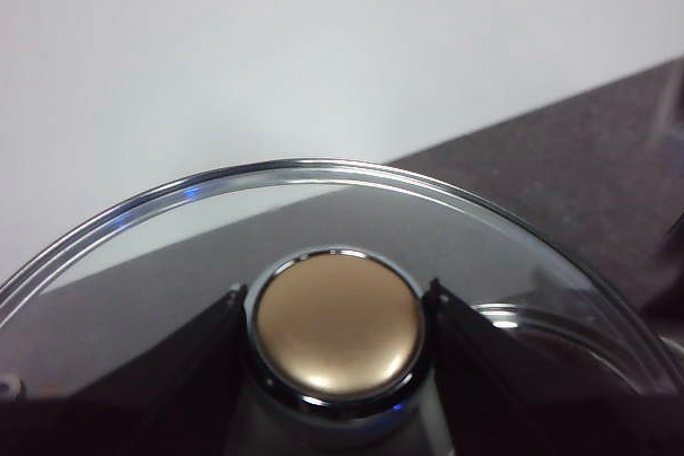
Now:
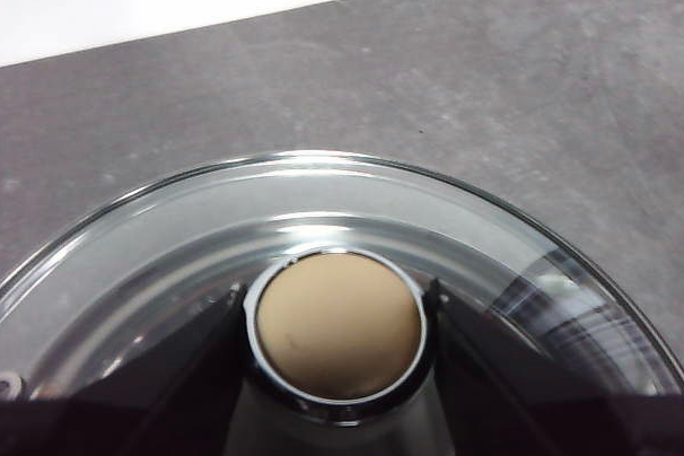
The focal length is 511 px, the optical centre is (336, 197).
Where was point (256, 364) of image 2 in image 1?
moved
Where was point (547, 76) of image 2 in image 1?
[647, 177]
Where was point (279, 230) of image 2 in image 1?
hidden
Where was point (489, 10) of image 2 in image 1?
[591, 125]
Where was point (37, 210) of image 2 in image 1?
hidden
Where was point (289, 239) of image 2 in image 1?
hidden
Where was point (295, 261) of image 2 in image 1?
moved
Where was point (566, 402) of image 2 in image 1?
on the gripper
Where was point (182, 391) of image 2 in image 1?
on the gripper
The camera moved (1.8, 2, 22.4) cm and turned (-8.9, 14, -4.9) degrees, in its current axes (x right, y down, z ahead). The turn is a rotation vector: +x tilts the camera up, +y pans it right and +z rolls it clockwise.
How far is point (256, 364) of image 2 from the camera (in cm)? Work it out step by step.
Same point in image 1: it moved, so can't triangulate
Depth: about 10.9 cm
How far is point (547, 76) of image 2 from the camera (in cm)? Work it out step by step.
Same point in image 1: (647, 177)
Lens distortion: small
With the camera's turn undone = (647, 177) rotated by (8.9, -14, 4.9) degrees = (502, 122)
Shift in y = 122 - 76 = 46 px
Pixels from centre = 122 - 197 = -75 px
Depth = (focal length * move down - pixels from centre * move ahead) / shift = (511 * 2 - (-75) * 22.4) / 46 = (1022 - (-1680)) / 46 = 2702 / 46 = 58.7 cm
